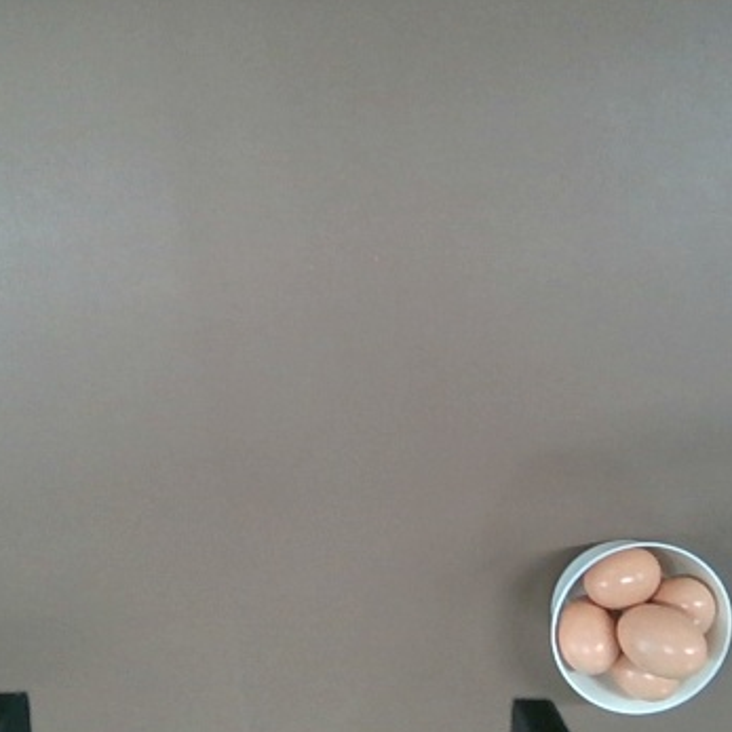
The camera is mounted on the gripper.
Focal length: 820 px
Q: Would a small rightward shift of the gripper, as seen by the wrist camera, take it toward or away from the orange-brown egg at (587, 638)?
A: toward
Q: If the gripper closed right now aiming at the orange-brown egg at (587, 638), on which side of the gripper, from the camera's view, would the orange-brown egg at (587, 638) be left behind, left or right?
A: right
